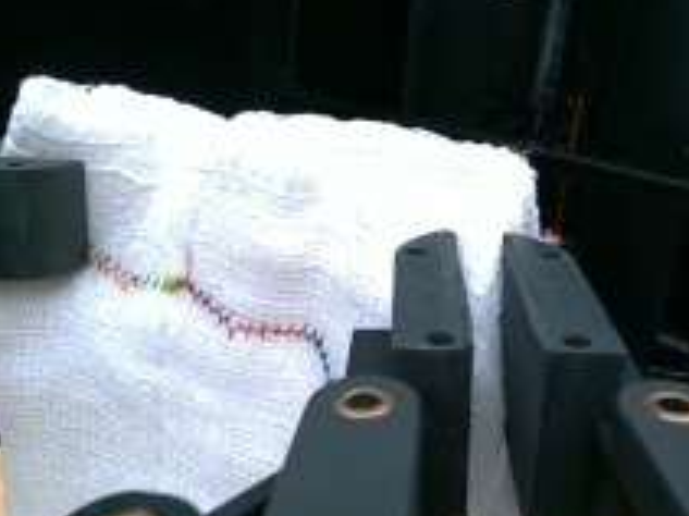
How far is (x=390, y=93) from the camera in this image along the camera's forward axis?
4.814ft

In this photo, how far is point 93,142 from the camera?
0.526 ft

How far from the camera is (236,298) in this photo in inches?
6.10

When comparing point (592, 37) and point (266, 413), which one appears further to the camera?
point (592, 37)

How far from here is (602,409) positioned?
0.073 metres

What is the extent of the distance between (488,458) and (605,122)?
1872mm

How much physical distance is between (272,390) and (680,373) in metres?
1.983

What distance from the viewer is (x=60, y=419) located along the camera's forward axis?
0.552 feet

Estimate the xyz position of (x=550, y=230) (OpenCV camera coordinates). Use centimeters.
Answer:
(61.2, -8.2, 205.5)

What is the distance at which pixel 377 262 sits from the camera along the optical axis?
136mm

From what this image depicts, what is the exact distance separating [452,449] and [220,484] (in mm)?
93

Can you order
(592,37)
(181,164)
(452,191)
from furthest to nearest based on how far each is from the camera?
1. (592,37)
2. (181,164)
3. (452,191)

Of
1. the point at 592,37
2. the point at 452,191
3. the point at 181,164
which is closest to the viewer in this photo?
the point at 452,191

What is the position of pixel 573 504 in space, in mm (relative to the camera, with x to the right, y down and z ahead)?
(25, 27, 76)

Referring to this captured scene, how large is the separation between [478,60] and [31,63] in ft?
2.758

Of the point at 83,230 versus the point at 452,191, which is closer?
the point at 452,191

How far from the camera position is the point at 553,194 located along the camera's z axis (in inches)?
79.28

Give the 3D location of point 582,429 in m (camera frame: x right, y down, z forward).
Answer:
(0.026, 0.019, 0.074)

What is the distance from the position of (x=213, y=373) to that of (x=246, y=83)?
4.442 feet

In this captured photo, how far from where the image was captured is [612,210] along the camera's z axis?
1.776m

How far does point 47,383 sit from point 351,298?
0.247 ft

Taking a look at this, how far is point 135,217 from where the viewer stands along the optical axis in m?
0.164

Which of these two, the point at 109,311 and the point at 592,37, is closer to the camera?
the point at 109,311
